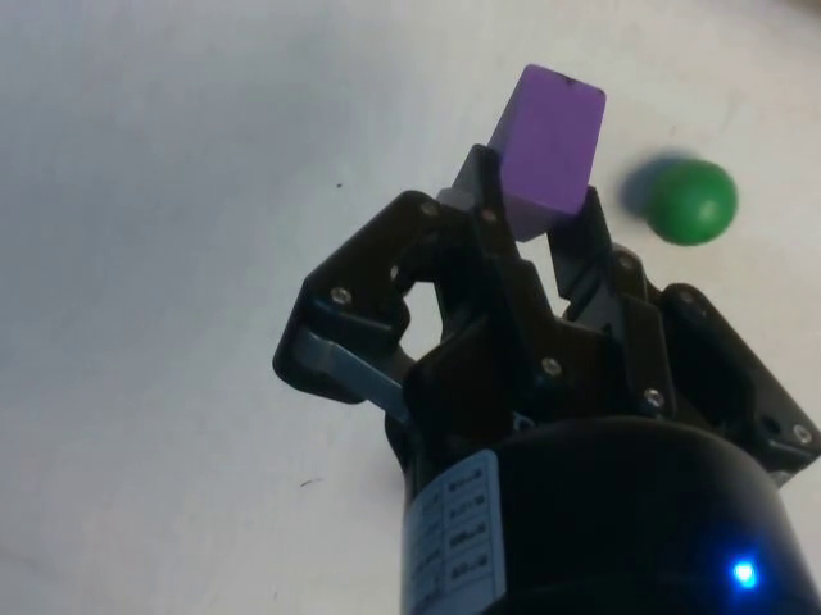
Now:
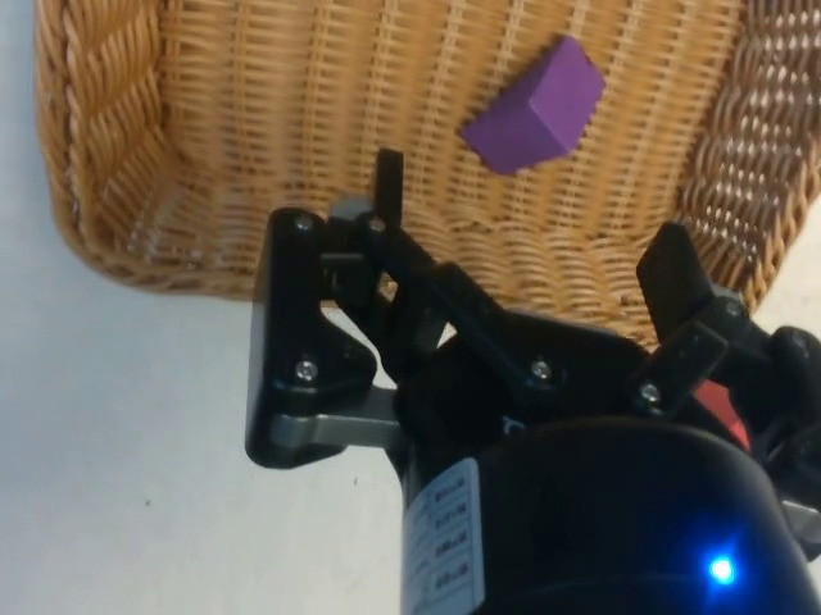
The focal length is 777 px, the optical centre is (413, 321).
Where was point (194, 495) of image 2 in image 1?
[385, 178]
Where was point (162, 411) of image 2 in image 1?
[385, 64]
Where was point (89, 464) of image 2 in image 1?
[290, 113]
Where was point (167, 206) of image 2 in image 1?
out of view
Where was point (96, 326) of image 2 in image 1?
out of view
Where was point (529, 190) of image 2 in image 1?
out of view
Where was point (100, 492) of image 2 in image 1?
[292, 151]
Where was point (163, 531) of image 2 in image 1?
[342, 214]
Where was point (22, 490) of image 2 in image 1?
[212, 128]
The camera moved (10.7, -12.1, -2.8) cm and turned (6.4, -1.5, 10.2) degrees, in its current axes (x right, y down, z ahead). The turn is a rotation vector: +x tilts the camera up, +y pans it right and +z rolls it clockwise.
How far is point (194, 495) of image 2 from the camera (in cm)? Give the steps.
Same point in image 1: (385, 178)
Lens distortion: small
With the camera's turn undone = (385, 178) rotated by (-6.4, 1.5, -10.2) degrees = (389, 271)
Parallax in y = 271 − 495 = -224 px
Pixels from centre = 271 − 321 = -50 px
Depth = (focal length × move down − pixels from centre × move ahead) ÷ parallax = (777 × (-12.1) − (-50) × (-2.8)) ÷ (-224) = (-9401.7 − 140) ÷ (-224) = -9541.7 ÷ (-224) = 42.6 cm
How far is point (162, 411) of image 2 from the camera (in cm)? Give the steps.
Same point in image 1: (385, 64)
Lens distortion: small
With the camera's turn undone = (385, 64) rotated by (-6.4, 1.5, -10.2) degrees = (370, 164)
Parallax in y = 164 − 411 = -247 px
Pixels from centre = 164 − 321 = -157 px
Depth = (focal length × move down − pixels from centre × move ahead) ÷ parallax = (777 × (-12.1) − (-157) × (-2.8)) ÷ (-247) = (-9401.7 − 439.6) ÷ (-247) = -9841.3 ÷ (-247) = 39.8 cm
